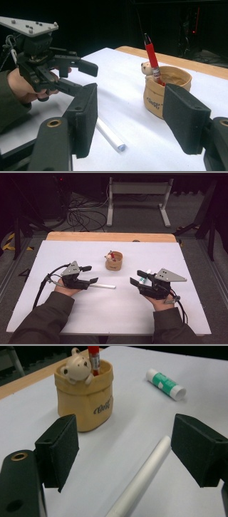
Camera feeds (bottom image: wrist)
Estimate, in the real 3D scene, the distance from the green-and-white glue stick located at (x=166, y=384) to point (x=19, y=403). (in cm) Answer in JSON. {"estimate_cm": 27.4}
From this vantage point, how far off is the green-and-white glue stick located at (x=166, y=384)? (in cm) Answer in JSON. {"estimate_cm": 28.8}
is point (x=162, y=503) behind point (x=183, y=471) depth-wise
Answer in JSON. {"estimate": false}
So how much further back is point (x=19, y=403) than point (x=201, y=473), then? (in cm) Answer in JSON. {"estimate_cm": 20.1}
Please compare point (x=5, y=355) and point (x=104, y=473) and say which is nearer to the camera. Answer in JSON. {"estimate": "point (x=104, y=473)"}
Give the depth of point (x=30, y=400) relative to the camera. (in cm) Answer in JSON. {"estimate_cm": 28.9}
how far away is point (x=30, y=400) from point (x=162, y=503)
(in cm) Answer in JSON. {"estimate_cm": 27.8}
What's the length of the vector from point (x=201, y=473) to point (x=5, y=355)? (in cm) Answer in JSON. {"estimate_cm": 189.8}
